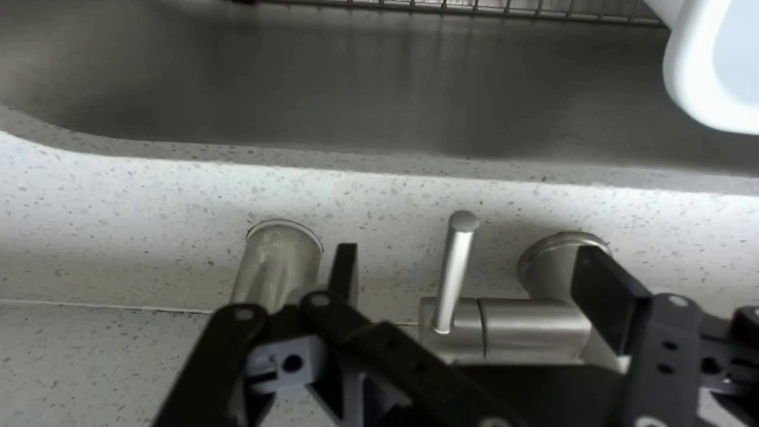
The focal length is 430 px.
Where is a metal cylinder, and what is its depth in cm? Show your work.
Pixel: (280, 261)
Opposite edges: (242, 256), (317, 277)
Span in pixels = sqrt((317 - 242)**2 + (277 - 256)**2) = 78 px
Real span ~ 4.2 cm
Distance from the camera = focal length * real span / span in pixels = 430 * 4.2 / 78 = 23.2 cm
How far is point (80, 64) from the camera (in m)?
0.264
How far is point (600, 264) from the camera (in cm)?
14.1
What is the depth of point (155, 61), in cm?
29.6
